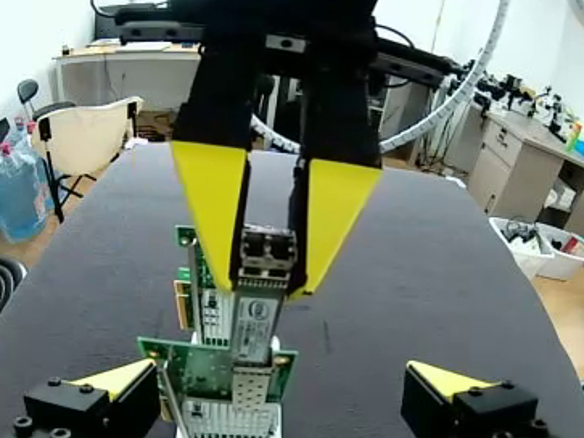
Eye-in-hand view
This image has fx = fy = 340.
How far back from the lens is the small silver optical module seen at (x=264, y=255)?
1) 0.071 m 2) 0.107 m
2

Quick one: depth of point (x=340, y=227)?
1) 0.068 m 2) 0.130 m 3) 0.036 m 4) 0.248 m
2

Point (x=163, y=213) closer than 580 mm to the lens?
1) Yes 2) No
1

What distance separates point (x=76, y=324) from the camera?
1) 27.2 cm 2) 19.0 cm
1

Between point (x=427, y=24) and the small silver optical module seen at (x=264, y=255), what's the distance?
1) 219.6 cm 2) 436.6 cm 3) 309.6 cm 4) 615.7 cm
3

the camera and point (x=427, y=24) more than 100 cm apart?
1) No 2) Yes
2

